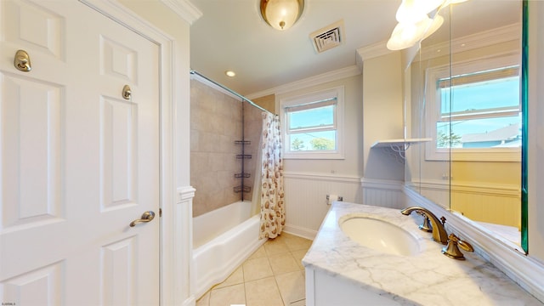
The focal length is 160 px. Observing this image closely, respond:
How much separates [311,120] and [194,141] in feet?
5.27

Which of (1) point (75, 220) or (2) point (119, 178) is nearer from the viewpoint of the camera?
(1) point (75, 220)

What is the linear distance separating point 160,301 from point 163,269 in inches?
7.7

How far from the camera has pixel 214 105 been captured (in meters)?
2.27

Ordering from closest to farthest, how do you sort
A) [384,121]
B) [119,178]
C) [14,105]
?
[14,105]
[119,178]
[384,121]

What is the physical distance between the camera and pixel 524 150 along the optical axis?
1.44 ft

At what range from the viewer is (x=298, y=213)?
224 centimetres

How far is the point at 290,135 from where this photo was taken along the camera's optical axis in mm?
2428

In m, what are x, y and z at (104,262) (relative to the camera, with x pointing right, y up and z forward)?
(-0.84, -0.55, 0.80)

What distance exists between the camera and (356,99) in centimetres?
190

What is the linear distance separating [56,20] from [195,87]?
4.48ft

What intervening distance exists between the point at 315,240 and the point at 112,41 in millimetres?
1467

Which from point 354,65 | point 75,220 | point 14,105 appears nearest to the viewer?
point 14,105

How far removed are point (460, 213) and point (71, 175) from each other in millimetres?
1758

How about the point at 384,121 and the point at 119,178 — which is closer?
the point at 119,178

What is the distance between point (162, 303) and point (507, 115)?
191 centimetres

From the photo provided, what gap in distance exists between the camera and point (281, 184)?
7.52 ft

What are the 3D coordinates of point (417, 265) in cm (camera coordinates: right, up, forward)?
(54, -42, 59)

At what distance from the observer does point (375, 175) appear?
1682 mm

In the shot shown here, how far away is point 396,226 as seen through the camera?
0.96 metres

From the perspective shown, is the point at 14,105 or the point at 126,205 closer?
the point at 14,105

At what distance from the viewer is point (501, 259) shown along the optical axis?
522 mm

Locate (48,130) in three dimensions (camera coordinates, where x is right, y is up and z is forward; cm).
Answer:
(-92, 9, 66)
